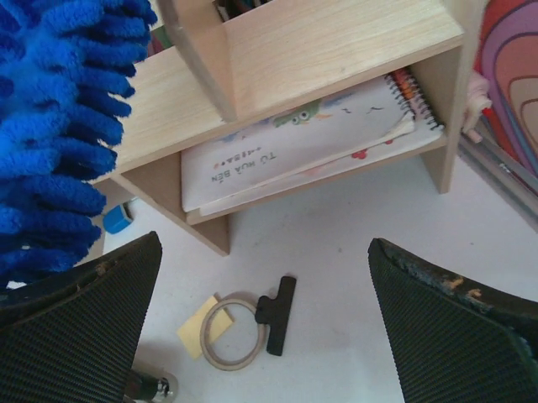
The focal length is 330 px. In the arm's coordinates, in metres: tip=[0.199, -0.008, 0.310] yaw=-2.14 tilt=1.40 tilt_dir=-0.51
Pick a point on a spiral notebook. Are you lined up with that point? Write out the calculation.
Spiral notebook: at (429, 130)
Going straight down, the gripper lands at: (355, 337)
Gap right in the image ~ 0.114 m
Gap up in the image ~ 0.178 m
Image right, in the arm's axes = (cos(yaw), sin(yaw)) = (cos(-2.14), sin(-2.14)) = (-0.539, -0.842)
Image up, in the arm's axes = (-sin(yaw), cos(yaw)) = (0.842, -0.539)
Move = gap right * image right + gap up * image up = 0.114 * (-0.539, -0.842) + 0.178 * (0.842, -0.539) = (0.088, -0.192) m
Goal = tip + move = (0.199, -0.008) + (0.088, -0.192) = (0.287, -0.200) m
Length of the move = sqrt(0.088**2 + (-0.192)**2) = 0.211 m
Lined up (within 0.02 m)? 0.211 >= 0.02, so no
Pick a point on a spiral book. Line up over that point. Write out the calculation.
Spiral book: at (339, 125)
Going straight down, the gripper lands at: (355, 337)
Gap right in the image ~ 0.025 m (as if seen from straight overhead; perspective puts the point's pixel left of the landing spot)
Gap up in the image ~ 0.205 m
Image right, in the arm's axes = (cos(yaw), sin(yaw)) = (cos(-2.14), sin(-2.14)) = (-0.539, -0.842)
Image up, in the arm's axes = (-sin(yaw), cos(yaw)) = (0.842, -0.539)
Move = gap right * image right + gap up * image up = 0.025 * (-0.539, -0.842) + 0.205 * (0.842, -0.539) = (0.159, -0.132) m
Goal = tip + move = (0.199, -0.008) + (0.159, -0.132) = (0.358, -0.140) m
Length of the move = sqrt(0.159**2 + (-0.132)**2) = 0.207 m
Lined up before moving (within 0.02 m)? 0.207 >= 0.02, so no
